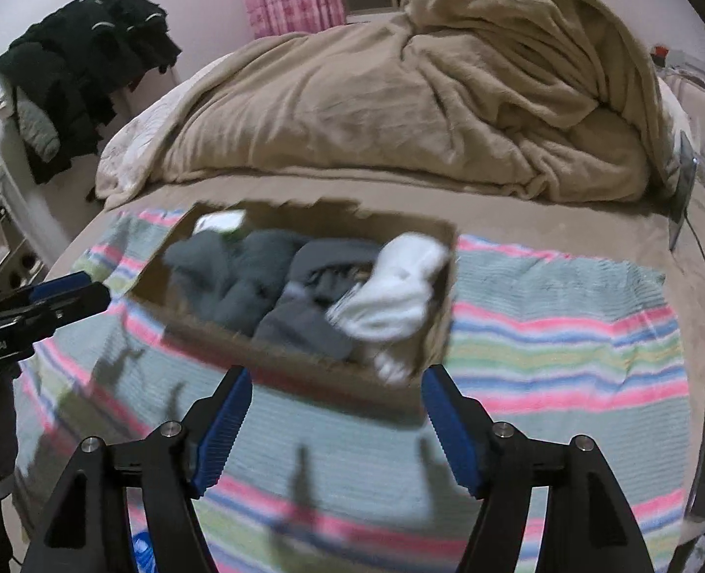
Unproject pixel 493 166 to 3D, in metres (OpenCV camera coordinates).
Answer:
(0.194, -0.162, 0.356)

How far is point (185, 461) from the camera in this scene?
62 millimetres

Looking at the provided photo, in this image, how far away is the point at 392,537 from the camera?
0.138m

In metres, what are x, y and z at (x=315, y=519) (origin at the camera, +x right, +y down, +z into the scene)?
(-0.022, 0.154, 0.156)

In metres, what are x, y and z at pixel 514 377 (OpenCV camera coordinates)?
(0.114, 0.063, 0.183)

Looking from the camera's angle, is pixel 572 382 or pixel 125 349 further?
pixel 125 349

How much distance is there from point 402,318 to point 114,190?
2.713 feet

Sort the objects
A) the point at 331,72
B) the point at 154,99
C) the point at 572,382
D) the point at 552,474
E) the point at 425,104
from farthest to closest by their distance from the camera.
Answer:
the point at 154,99
the point at 331,72
the point at 425,104
the point at 572,382
the point at 552,474

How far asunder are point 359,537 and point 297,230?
0.242 m

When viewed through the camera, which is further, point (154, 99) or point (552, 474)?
point (154, 99)

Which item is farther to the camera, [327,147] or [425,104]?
[327,147]

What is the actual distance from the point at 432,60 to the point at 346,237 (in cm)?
32.2

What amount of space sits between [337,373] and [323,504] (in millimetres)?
97

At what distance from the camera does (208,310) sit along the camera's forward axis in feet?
0.734

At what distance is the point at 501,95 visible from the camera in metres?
0.301

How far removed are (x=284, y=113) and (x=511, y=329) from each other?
418 mm

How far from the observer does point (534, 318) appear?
0.230 m

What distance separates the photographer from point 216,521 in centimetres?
16.2

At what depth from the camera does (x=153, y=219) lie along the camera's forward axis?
15.19 inches

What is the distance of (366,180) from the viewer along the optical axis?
430 millimetres

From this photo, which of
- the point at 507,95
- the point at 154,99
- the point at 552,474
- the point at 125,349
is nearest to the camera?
the point at 552,474

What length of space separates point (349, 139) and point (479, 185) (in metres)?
0.198

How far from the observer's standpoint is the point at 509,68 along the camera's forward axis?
0.920 feet
